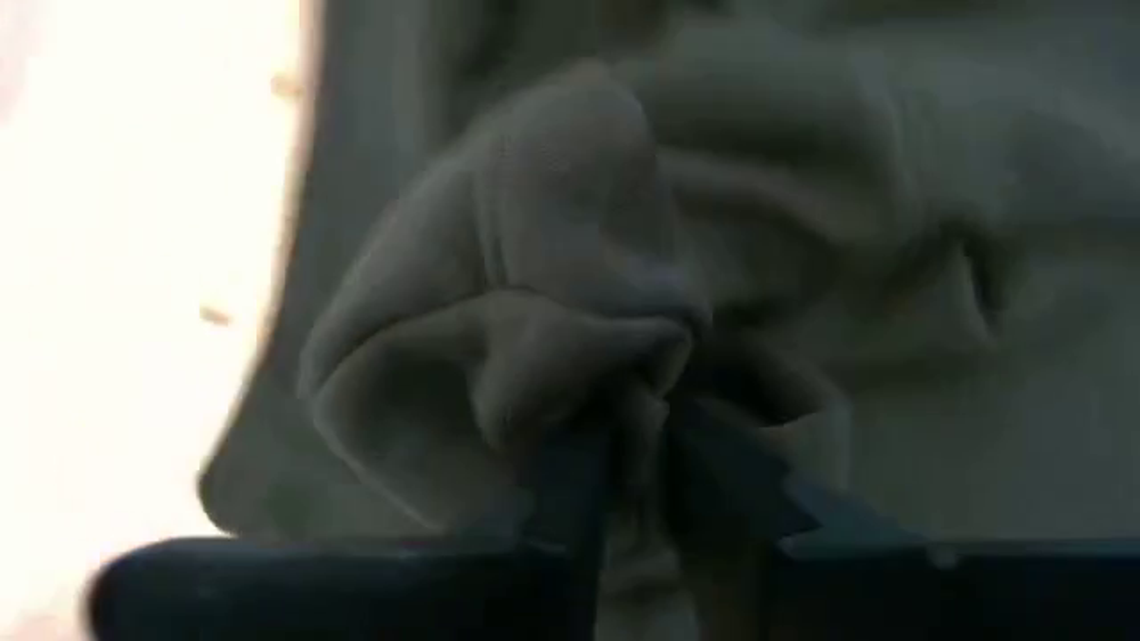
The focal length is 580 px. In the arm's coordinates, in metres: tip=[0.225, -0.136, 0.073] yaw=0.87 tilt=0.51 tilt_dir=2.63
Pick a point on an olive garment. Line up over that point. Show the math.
Olive garment: pixel (622, 385)
Going straight down, the gripper lands at: (628, 426)
Error right in the picture ~ 0.000 m
Error up in the picture ~ 0.006 m
Picture right, in the arm's axes = (cos(yaw), sin(yaw)) = (cos(0.87), sin(0.87)) = (0.645, 0.764)
Picture up, in the arm's axes = (-sin(yaw), cos(yaw)) = (-0.764, 0.645)
Move = error right * picture right + error up * picture up = 0.000 * (0.645, 0.764) + 0.006 * (-0.764, 0.645) = (-0.005, 0.004) m
Goal = tip + move = (0.225, -0.136) + (-0.005, 0.004) = (0.220, -0.132) m
Length of the move = sqrt((-0.005)**2 + 0.004**2) = 0.006 m
Lined up to begin with (within 0.02 m)? 0.006 < 0.02, so yes
